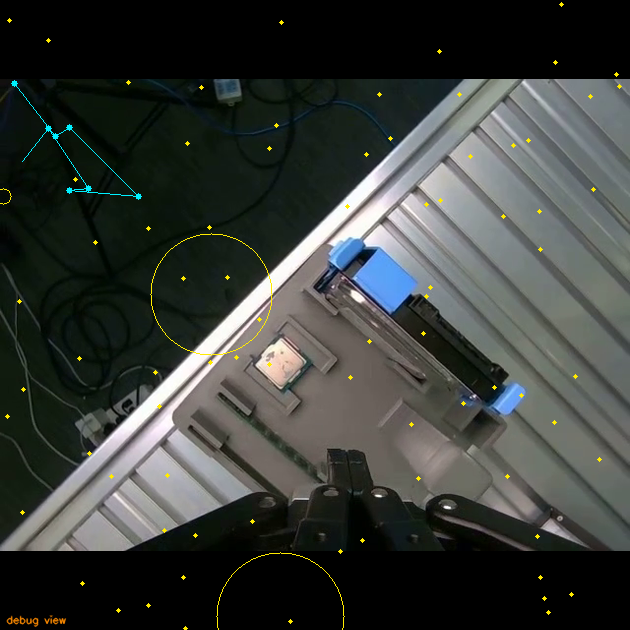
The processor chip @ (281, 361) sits 326 mm from the camera.
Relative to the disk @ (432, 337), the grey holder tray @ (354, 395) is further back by 146 mm.
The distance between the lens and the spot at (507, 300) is 351 mm.
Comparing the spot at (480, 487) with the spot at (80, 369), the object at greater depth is the spot at (80, 369).
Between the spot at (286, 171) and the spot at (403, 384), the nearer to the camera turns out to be the spot at (403, 384).
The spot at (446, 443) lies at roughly 215 mm from the camera.
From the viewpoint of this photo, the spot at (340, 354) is 339 mm away.
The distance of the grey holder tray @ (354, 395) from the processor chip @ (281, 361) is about 71 mm.
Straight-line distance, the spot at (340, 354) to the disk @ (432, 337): 151 mm.
